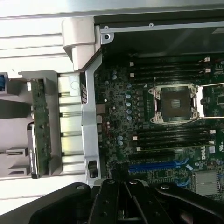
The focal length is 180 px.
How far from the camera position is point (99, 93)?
1.146ft

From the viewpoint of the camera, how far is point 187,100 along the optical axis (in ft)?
1.166

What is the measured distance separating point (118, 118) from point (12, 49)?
9.93 inches

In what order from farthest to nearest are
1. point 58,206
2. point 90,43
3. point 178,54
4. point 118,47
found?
point 178,54
point 118,47
point 90,43
point 58,206

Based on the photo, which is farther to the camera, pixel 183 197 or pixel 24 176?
pixel 24 176

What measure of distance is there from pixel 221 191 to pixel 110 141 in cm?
24.4

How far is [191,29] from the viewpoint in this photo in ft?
0.703

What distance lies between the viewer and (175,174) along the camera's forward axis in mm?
358

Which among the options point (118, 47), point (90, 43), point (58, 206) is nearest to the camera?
point (58, 206)

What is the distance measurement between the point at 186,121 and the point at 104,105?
0.538 feet

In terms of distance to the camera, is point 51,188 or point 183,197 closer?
point 183,197

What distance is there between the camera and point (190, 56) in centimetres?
35.3

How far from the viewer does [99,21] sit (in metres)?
0.199

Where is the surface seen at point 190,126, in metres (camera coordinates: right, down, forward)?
(0.151, 0.028, 0.356)

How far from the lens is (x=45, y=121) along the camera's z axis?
32.8 centimetres

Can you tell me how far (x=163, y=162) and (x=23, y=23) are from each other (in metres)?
0.390

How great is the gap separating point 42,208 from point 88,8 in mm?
378

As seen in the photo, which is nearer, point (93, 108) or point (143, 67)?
point (93, 108)

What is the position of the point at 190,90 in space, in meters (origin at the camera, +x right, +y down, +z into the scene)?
(0.151, -0.042, 0.355)

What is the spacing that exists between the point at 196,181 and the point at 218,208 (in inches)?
12.37

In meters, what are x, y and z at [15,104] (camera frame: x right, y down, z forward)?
(-0.166, -0.013, 0.312)

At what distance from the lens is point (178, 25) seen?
20.6cm

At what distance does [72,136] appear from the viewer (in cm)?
36.9
